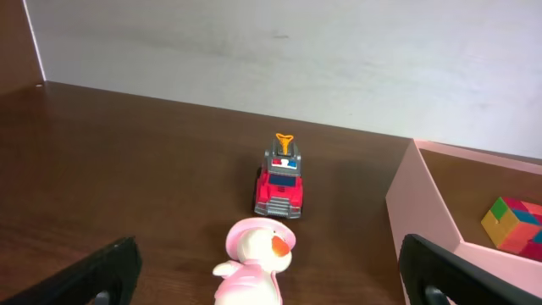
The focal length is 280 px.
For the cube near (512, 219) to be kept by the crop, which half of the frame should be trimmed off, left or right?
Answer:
left
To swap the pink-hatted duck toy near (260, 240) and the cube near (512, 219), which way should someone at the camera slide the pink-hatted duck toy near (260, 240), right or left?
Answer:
right
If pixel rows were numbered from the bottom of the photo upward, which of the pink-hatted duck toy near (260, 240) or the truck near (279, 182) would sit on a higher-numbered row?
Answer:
the truck
